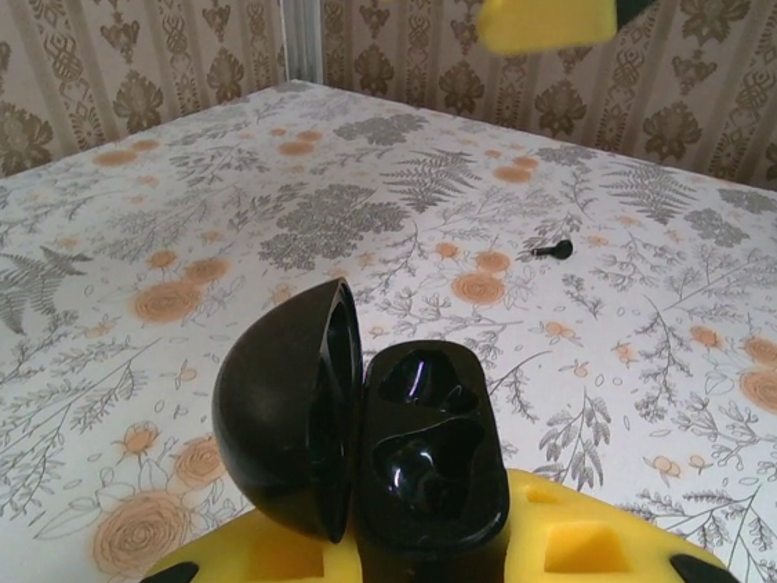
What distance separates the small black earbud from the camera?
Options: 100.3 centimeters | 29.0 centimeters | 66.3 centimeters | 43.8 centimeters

43.8 centimeters

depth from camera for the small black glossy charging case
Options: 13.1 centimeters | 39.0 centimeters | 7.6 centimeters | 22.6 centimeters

7.6 centimeters

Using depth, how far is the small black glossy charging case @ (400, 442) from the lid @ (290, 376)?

2.0 centimeters

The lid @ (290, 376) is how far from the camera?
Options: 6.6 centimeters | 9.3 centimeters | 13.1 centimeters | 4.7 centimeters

6.6 centimeters

